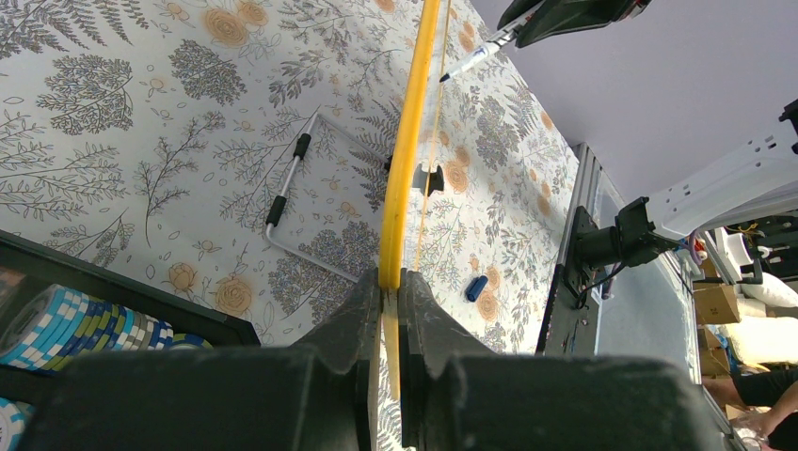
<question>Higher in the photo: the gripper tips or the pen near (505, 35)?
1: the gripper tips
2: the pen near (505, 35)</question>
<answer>2</answer>
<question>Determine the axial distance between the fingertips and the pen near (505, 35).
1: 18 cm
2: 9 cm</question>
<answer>1</answer>
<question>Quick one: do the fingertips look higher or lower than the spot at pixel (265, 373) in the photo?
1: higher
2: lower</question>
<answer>1</answer>
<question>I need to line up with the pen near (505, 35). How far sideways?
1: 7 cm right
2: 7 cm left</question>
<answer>1</answer>
